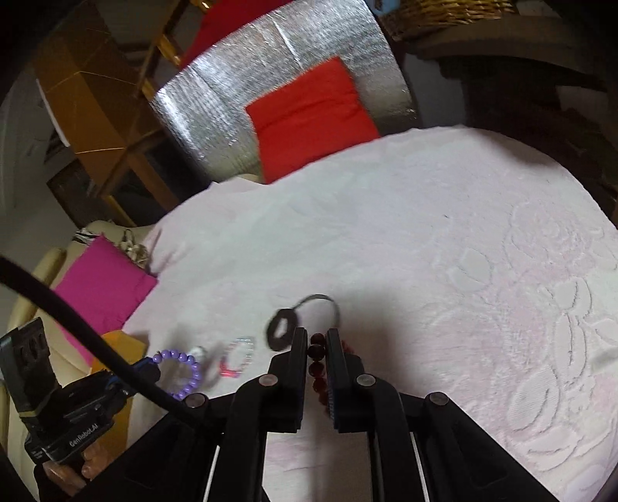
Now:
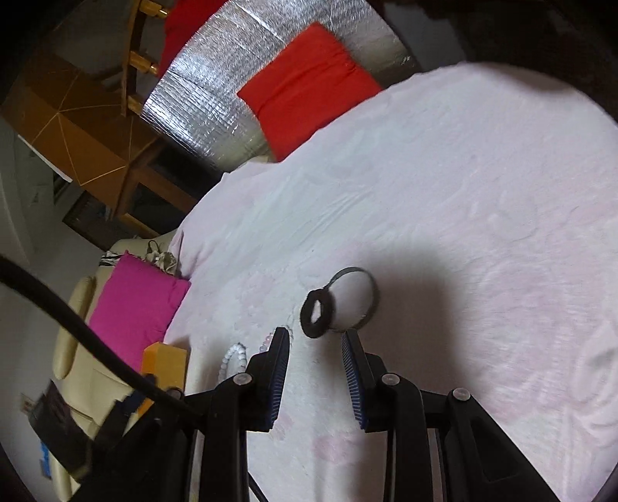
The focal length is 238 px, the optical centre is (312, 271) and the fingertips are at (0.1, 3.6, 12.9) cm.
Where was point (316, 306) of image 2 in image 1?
[282, 324]
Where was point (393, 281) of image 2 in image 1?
[354, 313]
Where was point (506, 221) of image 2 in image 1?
[464, 274]
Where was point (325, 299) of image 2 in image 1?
[292, 318]
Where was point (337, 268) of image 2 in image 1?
[306, 293]
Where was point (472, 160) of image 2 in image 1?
[446, 218]
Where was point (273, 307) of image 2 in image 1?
[239, 318]
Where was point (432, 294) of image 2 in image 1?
[387, 328]
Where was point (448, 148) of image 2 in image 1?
[427, 203]
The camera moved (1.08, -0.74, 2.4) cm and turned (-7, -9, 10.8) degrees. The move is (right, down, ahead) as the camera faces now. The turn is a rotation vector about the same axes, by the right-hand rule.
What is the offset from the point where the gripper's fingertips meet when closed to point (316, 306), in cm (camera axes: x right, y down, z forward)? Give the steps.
Same point in image 1: (282, 324)
Lens distortion: too large to triangulate
Depth ≈ 23.4 cm
Right of the camera = (x − centre x) × depth ÷ focal length = (316 − 312) × 23.4 ÷ 238 = 0.4 cm
Down from the camera = (y − centre y) × depth ÷ focal length = (306 − 271) × 23.4 ÷ 238 = 3.4 cm
Offset = (right, down, depth) − fingertips = (0.4, 3.4, 23.4) − (0.1, 3.6, 12.9) = (0.3, -0.2, 10.5) cm
If I closed now, would that point be between the fingertips? no
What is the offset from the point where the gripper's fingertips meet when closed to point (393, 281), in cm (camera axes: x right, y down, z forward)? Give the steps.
Same point in image 1: (354, 313)
Lens distortion: too large to triangulate
Depth ≈ 19.4 cm
Right of the camera ≈ 6.8 cm
Down from the camera ≈ 0.8 cm
Offset = (right, down, depth) − fingertips = (6.8, 0.8, 19.4) − (0.1, 3.6, 12.9) = (6.7, -2.8, 6.5) cm
If I closed now, would that point be between the fingertips? no
